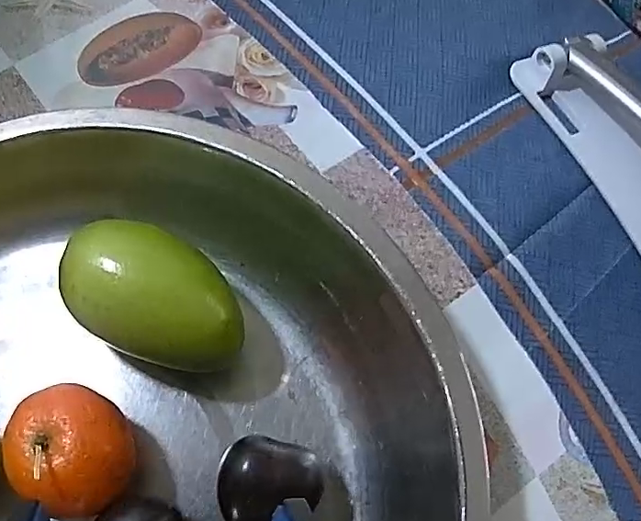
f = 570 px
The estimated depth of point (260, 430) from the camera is 15.5 centimetres.
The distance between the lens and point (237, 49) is 21.4 centimetres.
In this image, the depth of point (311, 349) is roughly 16.4 centimetres.
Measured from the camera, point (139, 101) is 19.9 centimetres away.
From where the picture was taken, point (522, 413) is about 16.8 centimetres away.
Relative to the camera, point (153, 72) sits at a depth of 20.6 centimetres.
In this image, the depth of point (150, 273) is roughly 13.8 centimetres.
